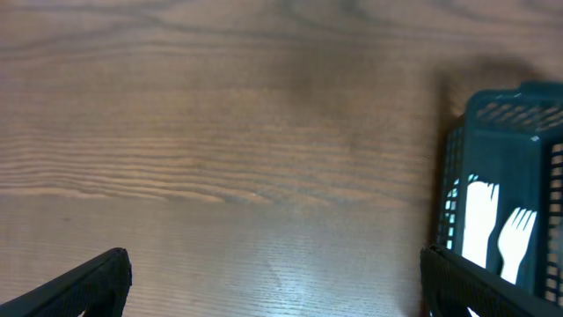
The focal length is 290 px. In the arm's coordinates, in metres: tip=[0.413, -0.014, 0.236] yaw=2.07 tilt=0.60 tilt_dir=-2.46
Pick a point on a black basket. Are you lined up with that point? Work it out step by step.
Black basket: at (503, 149)
Spot straight below the gripper: (307, 215)
Error right in the picture ≈ 0.217 m
Error up in the picture ≈ 0.075 m
Picture right, in the arm's axes = (cos(yaw), sin(yaw)) = (cos(2.07), sin(2.07)) = (-0.479, 0.878)
Picture up, in the arm's axes = (-sin(yaw), cos(yaw)) = (-0.878, -0.479)
Move = error right * picture right + error up * picture up = 0.217 * (-0.479, 0.878) + 0.075 * (-0.878, -0.479) = (-0.170, 0.155) m
Goal = tip + move = (0.413, -0.014) + (-0.170, 0.155) = (0.243, 0.141) m
Distance to move = sqrt((-0.170)^2 + 0.155^2) = 0.230 m
Lined up (within 0.02 m)? 0.230 >= 0.02, so no
